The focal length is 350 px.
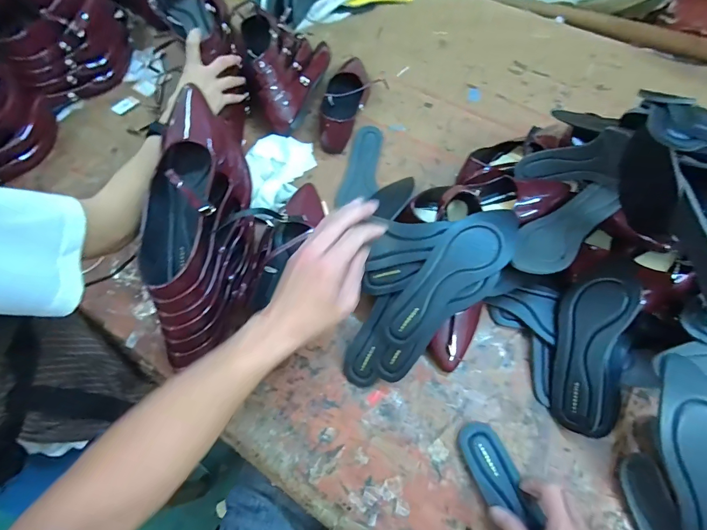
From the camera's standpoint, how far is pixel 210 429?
0.314 metres

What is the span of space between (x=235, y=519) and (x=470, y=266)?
499 mm

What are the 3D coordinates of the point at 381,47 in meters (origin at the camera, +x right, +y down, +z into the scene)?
(0.070, -0.542, 0.860)

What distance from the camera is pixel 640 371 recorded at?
476 millimetres

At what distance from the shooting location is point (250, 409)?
1.591 feet

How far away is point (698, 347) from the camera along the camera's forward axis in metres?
0.416

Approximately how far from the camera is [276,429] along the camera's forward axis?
1.534 feet

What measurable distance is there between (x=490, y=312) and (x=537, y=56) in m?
0.689

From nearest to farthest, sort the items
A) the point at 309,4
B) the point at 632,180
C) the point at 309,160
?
1. the point at 632,180
2. the point at 309,160
3. the point at 309,4

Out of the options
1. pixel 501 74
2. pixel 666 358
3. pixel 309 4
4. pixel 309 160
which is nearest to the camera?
pixel 666 358

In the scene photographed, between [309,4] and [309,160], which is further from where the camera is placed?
[309,4]

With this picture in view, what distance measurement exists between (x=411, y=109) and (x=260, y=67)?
1.047 ft

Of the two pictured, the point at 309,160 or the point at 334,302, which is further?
the point at 309,160

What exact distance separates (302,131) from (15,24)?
0.589 meters

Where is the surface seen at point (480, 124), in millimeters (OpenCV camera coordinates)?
(273, -301, 743)

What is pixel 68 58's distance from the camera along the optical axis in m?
0.692

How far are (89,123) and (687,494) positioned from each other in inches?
43.85

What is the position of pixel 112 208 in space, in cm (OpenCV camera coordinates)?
(-29.3, -6.9, 42.0)

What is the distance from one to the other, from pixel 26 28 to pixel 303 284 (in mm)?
813

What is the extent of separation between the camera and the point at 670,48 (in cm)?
81.1

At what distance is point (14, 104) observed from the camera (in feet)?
2.080

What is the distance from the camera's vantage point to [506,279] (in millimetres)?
487

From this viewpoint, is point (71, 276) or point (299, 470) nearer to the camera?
point (71, 276)
